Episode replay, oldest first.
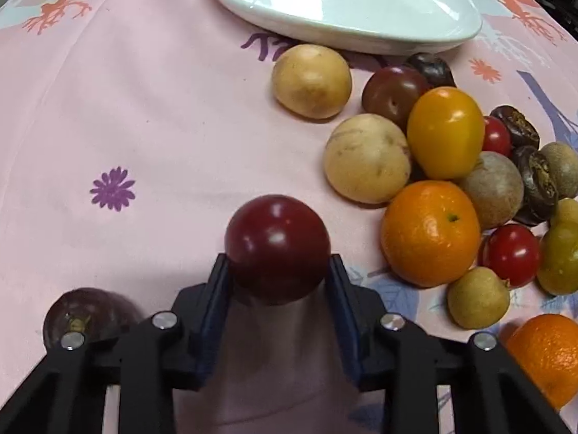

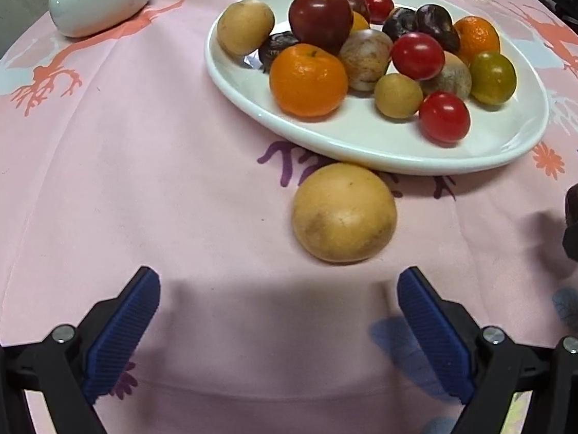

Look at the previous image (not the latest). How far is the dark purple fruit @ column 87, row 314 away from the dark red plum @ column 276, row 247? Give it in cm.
7.7cm

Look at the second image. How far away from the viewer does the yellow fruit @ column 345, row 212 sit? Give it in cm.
12.0cm

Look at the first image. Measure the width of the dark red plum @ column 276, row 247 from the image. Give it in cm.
3.6cm

